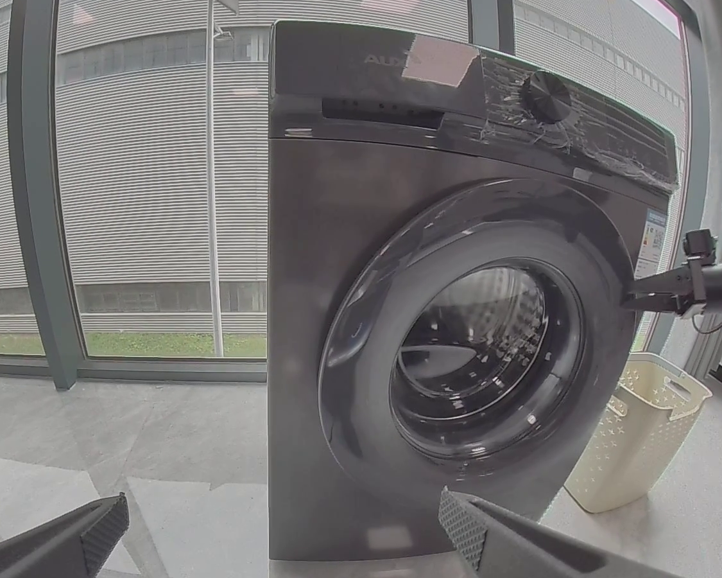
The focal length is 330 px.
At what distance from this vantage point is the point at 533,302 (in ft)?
1.575

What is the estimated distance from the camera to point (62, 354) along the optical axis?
84.1 centimetres

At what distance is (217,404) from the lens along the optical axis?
38.17 inches

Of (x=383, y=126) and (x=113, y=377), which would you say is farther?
(x=113, y=377)

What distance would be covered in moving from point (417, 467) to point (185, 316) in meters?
0.945

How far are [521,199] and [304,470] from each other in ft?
1.464

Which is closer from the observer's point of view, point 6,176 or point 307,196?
point 307,196

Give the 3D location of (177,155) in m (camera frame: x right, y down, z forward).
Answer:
(-0.552, -0.440, 0.913)

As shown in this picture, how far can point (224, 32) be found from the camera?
0.836 metres

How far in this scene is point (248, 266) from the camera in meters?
1.074

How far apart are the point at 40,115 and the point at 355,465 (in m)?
1.299

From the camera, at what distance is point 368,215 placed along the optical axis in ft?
1.125

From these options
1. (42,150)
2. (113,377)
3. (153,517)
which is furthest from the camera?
(113,377)

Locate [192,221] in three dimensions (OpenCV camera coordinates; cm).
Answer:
(-53.5, -23.2, 98.4)

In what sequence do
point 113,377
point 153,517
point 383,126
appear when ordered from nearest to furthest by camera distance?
point 383,126 < point 153,517 < point 113,377

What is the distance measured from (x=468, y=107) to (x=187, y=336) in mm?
1118

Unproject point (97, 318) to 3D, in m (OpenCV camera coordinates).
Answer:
(-0.960, 0.087, 0.975)

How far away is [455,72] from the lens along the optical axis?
31.3 centimetres

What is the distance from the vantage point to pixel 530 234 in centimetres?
39.3

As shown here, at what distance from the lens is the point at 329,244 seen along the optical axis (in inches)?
13.50

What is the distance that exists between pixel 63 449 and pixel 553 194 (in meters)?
1.200

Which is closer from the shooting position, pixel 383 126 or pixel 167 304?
pixel 383 126

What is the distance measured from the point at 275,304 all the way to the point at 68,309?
42.40 inches
